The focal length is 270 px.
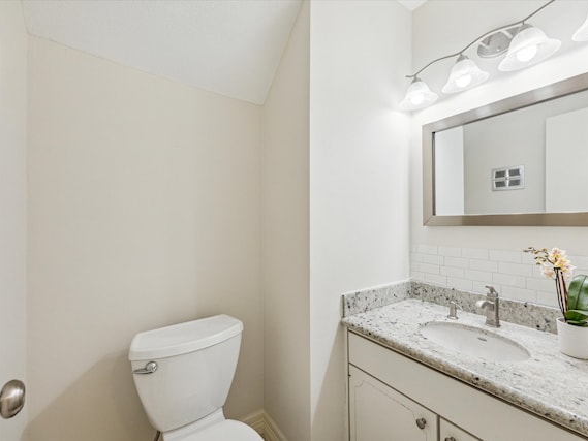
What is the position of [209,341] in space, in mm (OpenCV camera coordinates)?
(-352, 503, 1110)

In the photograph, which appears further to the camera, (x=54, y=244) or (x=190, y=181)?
(x=190, y=181)

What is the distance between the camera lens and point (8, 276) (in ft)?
2.95

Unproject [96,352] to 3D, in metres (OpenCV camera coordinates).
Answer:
(-0.85, 0.57, 1.15)

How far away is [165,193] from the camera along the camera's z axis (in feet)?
4.28

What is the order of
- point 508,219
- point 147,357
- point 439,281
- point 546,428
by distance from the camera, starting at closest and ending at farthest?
point 546,428 < point 147,357 < point 508,219 < point 439,281

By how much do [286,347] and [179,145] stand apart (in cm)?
115

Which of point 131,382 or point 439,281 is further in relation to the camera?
point 439,281

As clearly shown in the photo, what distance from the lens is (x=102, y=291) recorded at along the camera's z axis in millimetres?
1162

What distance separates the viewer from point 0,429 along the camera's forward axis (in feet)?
2.74

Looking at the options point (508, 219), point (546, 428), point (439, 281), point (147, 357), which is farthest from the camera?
point (439, 281)

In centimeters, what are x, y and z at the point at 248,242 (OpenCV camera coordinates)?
(-26, 13, 155)

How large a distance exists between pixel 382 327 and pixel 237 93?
4.58 feet

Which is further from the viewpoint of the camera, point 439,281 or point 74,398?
point 439,281

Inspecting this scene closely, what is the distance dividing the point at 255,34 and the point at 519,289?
168 centimetres

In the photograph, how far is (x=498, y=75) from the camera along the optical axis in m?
1.23

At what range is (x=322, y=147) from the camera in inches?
46.9

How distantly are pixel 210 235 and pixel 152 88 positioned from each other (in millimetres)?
765

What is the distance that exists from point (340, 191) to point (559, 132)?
91 centimetres

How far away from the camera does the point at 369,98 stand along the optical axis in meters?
1.37

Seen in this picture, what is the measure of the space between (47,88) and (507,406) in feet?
6.28

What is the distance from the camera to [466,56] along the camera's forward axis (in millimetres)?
1244

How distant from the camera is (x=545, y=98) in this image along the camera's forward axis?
42.8 inches
